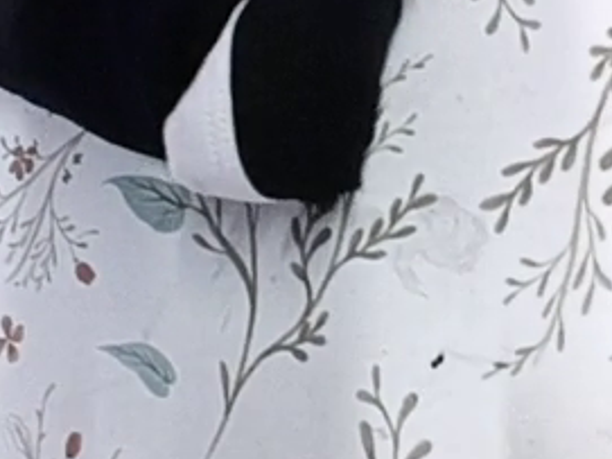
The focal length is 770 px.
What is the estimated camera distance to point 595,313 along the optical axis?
15.3 cm

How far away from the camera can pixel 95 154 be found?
22.5 centimetres

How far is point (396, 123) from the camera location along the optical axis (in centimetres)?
18.3

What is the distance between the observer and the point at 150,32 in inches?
7.72

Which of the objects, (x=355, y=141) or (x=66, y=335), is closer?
(x=355, y=141)

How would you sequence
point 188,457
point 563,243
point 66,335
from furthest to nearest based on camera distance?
point 66,335 > point 188,457 > point 563,243

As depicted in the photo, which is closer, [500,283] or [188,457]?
[500,283]

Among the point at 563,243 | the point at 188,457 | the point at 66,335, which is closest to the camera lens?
the point at 563,243

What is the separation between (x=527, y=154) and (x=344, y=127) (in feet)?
0.14

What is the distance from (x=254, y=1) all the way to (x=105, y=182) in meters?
0.09

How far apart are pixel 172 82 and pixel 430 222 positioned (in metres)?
0.07

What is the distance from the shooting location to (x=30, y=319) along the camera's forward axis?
22.1 cm

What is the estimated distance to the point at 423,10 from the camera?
0.19 metres

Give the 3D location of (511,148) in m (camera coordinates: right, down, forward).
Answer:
(0.046, -0.018, 0.169)

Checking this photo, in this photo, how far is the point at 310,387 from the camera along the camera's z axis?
0.584 feet

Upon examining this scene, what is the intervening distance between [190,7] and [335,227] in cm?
7.0

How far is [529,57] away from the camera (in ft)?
0.56

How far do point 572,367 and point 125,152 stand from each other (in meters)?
0.14

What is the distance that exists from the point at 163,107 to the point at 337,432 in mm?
90

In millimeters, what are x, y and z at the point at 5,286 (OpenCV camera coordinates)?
(-94, 19, 229)

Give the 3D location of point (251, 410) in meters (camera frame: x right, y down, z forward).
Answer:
(-0.013, 0.044, 0.183)

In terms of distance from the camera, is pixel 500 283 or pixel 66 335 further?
pixel 66 335

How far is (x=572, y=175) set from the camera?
16.1 centimetres
